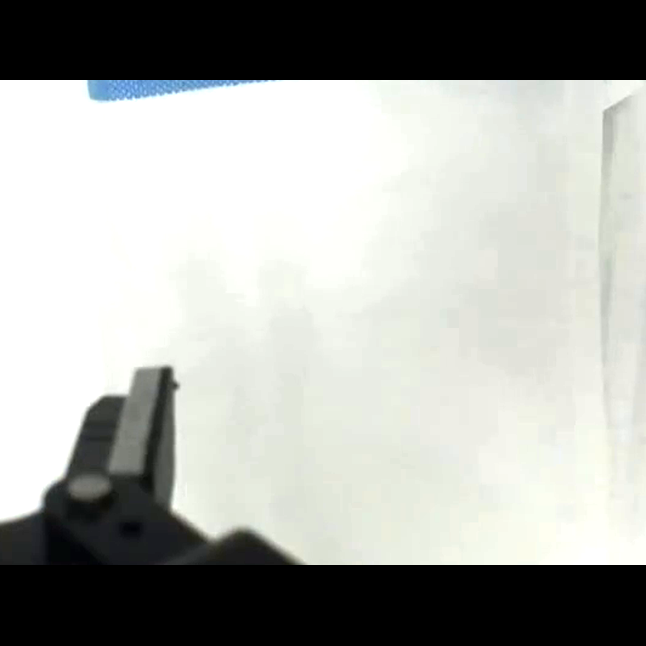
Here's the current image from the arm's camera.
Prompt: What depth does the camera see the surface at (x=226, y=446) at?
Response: Around 382 millimeters

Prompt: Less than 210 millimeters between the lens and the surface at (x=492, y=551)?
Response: No

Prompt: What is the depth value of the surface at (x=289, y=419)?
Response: Around 376 millimeters

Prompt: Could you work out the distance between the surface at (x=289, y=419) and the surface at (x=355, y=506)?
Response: Around 48 millimeters

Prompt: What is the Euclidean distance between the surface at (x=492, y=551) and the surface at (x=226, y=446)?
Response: Around 121 millimeters

